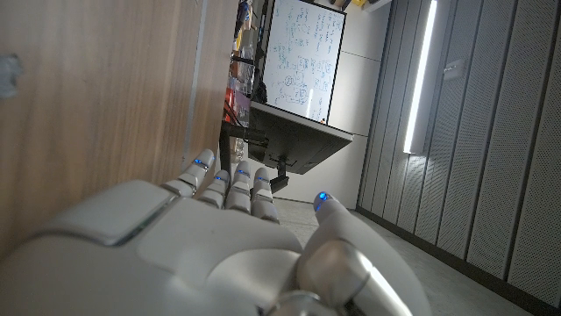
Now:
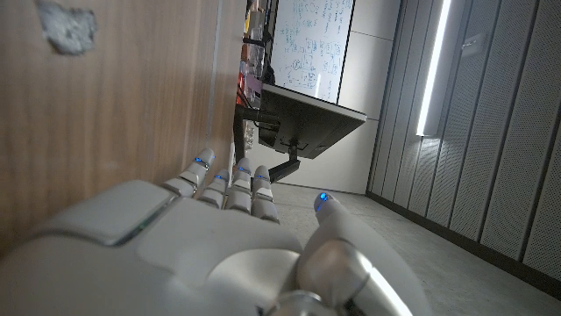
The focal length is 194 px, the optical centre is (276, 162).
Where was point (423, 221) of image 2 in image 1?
[412, 238]
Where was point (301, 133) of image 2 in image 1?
[290, 150]
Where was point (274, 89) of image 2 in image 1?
[263, 107]
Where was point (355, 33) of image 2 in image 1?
[345, 53]
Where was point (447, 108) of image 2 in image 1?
[432, 127]
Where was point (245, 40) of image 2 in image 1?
[235, 58]
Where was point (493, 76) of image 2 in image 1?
[473, 99]
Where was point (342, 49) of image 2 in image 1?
[332, 68]
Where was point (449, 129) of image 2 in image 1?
[434, 147]
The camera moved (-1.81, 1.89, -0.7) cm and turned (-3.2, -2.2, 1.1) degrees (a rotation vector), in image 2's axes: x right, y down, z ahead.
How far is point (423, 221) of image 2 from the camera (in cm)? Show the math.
Match in image 1: (412, 238)
Lens distortion: small, but non-square pixels can throw off triangulation
Estimated depth ≈ 164.4 cm
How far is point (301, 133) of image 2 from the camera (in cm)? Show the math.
Match in image 1: (290, 150)
Lens distortion: small
Without the rotation = (290, 150) rotated by (3.2, 2.2, -1.1) degrees = (297, 139)
Parallax in y = 139 − 133 = 6 px, too small to triangulate
Estimated depth ≈ 82.8 cm
